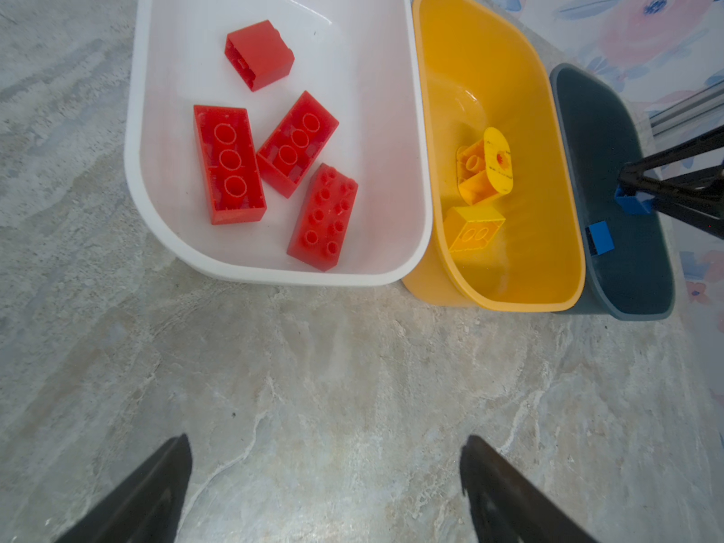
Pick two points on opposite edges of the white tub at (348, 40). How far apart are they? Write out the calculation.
Real size ≈ 16.6 cm
Opposite edges: (125, 142), (425, 142)
Size in pixels = 425 − 125 = 300 px
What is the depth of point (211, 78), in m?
0.213
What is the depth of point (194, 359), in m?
0.179
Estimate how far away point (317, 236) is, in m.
0.198
